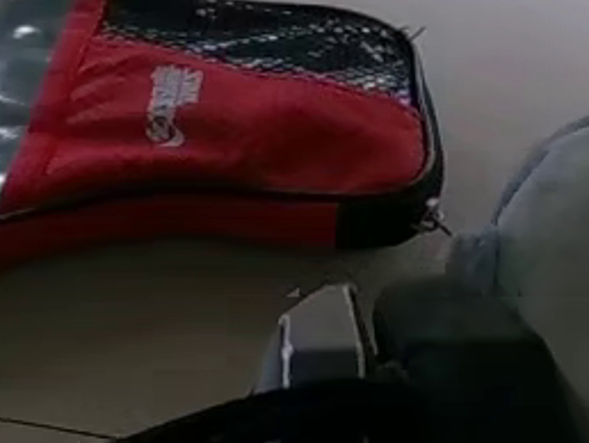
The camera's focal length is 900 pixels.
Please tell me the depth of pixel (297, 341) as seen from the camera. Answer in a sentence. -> Pixel (297, 341) lies at roughly 7.6 cm from the camera.
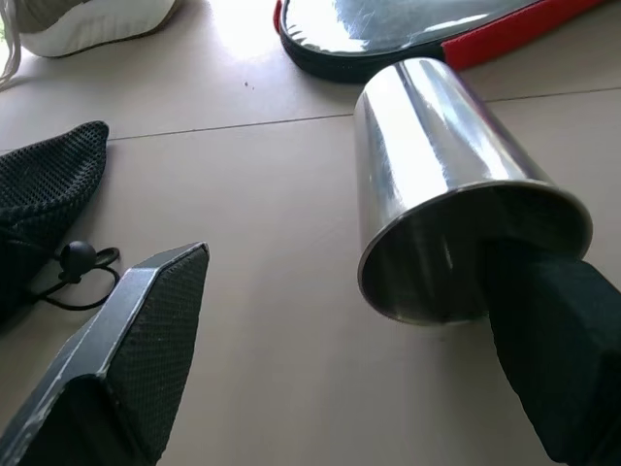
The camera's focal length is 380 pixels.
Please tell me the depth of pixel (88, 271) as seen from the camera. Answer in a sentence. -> Pixel (88, 271) lies at roughly 18.9 cm from the camera.
